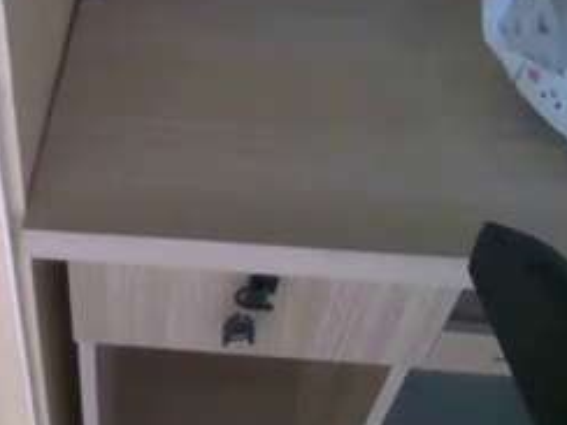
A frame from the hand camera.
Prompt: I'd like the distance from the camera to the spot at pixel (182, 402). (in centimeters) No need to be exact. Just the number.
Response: 108

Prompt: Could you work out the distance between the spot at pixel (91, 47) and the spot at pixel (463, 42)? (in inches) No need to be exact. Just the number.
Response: 13

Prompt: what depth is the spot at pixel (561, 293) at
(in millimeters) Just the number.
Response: 117

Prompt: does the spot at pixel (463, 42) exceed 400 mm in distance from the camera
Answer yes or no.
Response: Yes

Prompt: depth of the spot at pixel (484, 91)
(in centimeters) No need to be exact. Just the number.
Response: 71

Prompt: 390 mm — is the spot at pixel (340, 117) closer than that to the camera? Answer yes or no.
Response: No

